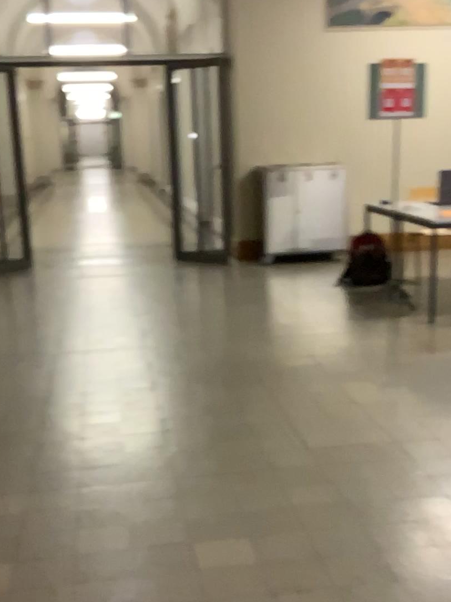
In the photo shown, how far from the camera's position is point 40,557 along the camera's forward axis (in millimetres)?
2906

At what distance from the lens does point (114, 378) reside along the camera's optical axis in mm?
4939

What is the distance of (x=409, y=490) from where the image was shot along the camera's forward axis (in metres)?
3.37

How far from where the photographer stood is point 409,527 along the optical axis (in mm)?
3053

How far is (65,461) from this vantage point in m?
3.76

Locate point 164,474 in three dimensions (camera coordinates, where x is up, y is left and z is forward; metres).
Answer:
(-0.71, 0.25, 3.60)

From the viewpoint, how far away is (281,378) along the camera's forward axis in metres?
4.89

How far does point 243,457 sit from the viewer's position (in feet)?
12.4

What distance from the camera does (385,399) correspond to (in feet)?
14.7

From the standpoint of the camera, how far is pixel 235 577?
274 cm
